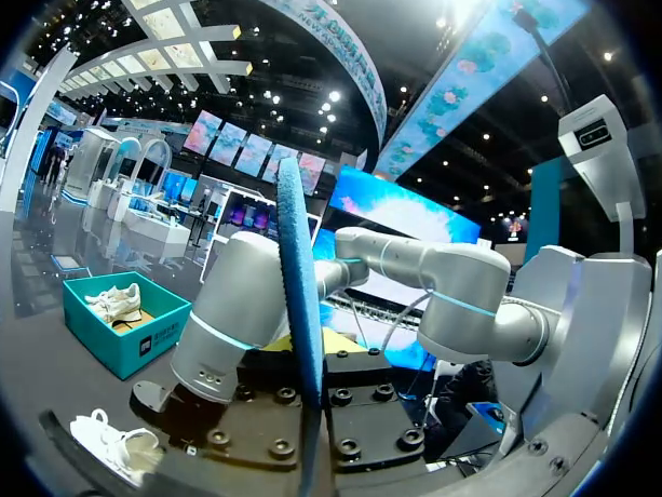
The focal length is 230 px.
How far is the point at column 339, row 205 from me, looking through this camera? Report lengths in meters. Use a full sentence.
Along the camera's viewing axis, the point at column 339, row 205 is 2.333 meters out.

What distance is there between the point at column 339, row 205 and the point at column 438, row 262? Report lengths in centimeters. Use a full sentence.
A straight line from the point at column 339, row 205 to the point at column 438, row 262 would be 205.6 centimeters long.

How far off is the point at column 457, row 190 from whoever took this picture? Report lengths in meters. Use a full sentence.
The camera is separated from the point at column 457, row 190 by 6.426 meters.

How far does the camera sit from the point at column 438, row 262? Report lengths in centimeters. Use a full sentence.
From the lens, the point at column 438, row 262 is about 33.0 centimeters away.

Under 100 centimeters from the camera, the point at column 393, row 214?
No.

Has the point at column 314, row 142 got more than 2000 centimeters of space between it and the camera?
No.

